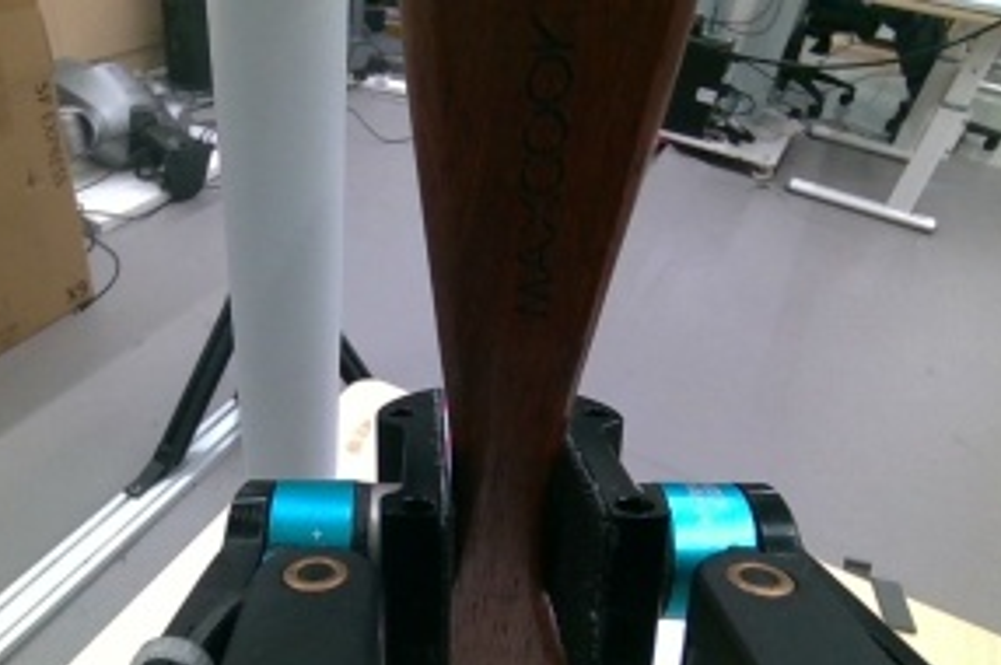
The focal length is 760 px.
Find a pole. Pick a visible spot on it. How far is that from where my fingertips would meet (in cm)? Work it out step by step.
Where the fingertips would meet: pixel (485, 470), depth: about 11.4 cm
Pole: pixel (281, 225), depth: about 12.2 cm
Forward = object depth - fingertip depth = 12.2 - 11.4 = 0.8 cm
Right of the fingertips: about -3.2 cm
Down from the fingertips: about -3.9 cm
Total distance = sqrt(forward^2 + right^2 + down^2) = sqrt(0.8^2 + (-3.2)^2 + (-3.9)^2) = 5.1 cm
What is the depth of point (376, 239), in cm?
208.6
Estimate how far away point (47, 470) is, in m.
1.352
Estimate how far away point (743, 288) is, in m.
2.094
